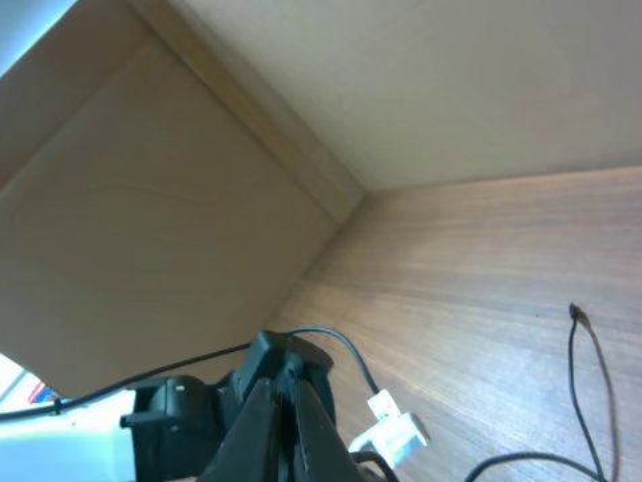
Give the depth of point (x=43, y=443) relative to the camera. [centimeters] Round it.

30 centimeters

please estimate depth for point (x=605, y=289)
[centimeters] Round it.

48 centimeters

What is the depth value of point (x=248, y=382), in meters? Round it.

0.36 meters

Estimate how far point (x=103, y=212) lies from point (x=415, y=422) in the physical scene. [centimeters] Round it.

76 centimeters

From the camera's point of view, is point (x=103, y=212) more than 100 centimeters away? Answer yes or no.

no

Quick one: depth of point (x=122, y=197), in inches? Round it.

34 inches

